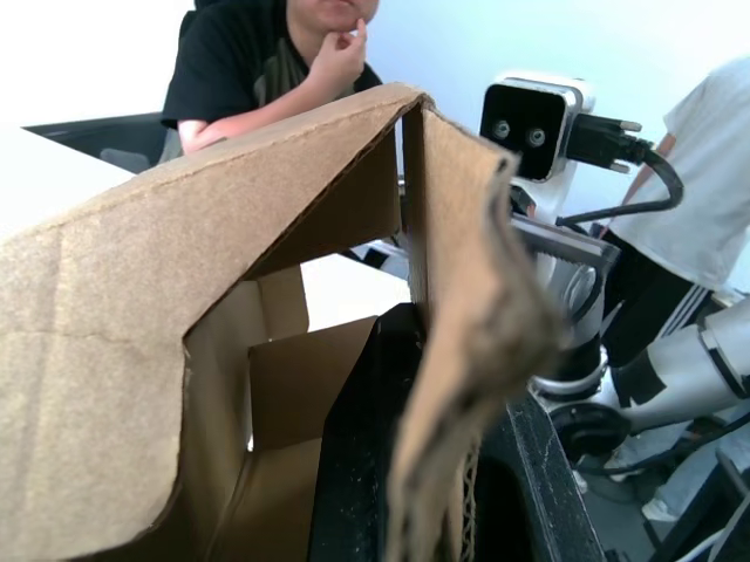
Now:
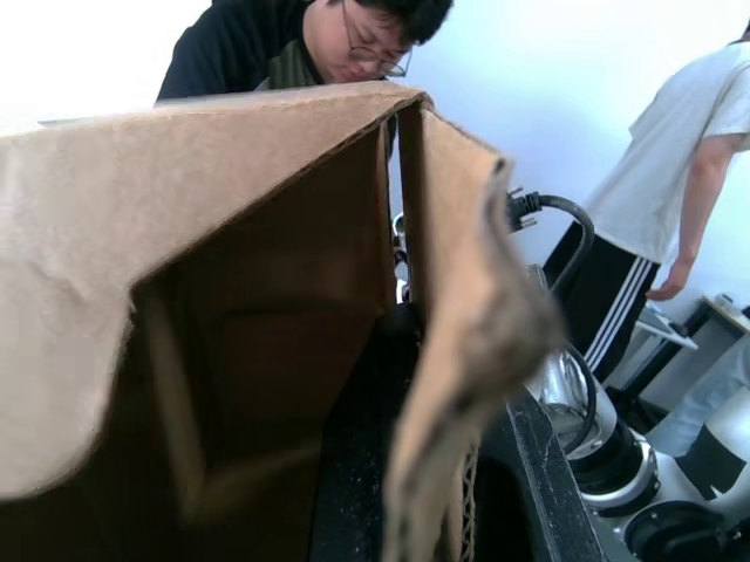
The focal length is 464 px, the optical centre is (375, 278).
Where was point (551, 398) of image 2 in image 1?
hidden
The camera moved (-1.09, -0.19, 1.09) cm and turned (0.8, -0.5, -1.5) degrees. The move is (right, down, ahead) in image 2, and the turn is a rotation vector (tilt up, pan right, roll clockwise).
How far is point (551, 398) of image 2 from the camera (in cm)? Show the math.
Match in image 1: hidden, so can't triangulate
Depth ~ 28.6 cm
